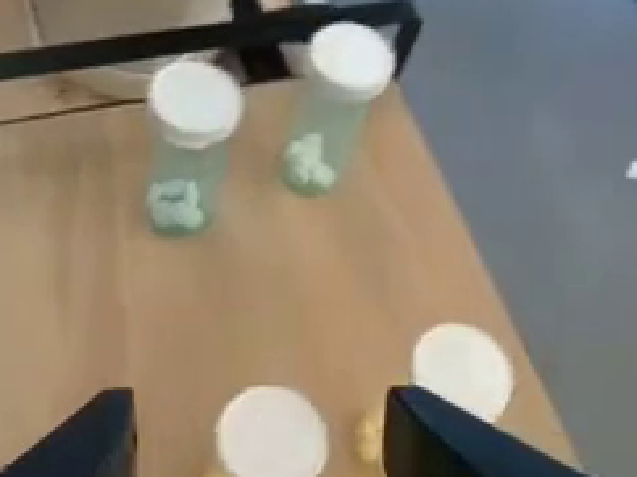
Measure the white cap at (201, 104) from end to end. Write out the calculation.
Physical size: about 2.7 cm
Edge pixels: (148, 104), (243, 104)
Size in pixels = 243 - 148 = 95 px
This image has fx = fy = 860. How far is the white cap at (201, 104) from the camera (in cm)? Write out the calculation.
Distance = focal length * physical size / size in pixels = 860 * 2.7 / 95 = 24.4 cm
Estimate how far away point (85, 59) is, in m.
0.321
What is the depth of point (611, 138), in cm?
162.3
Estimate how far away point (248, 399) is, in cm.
20.2
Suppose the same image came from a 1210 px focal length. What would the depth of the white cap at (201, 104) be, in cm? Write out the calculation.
Distance = focal length * physical size / size in pixels = 1210 * 2.7 / 95 = 34.4 cm
